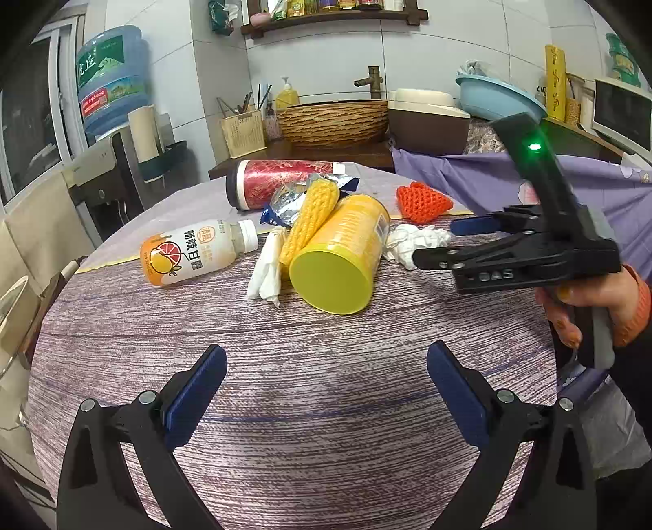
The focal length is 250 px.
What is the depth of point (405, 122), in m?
0.540
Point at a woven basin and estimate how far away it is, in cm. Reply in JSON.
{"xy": [332, 118], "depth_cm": 59.0}
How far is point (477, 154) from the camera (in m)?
0.500
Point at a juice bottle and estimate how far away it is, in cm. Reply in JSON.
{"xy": [191, 254], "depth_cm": 24.2}
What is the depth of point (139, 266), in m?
0.306
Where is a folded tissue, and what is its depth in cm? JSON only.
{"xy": [268, 268], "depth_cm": 20.6}
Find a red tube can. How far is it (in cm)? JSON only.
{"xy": [281, 181], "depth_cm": 34.2}
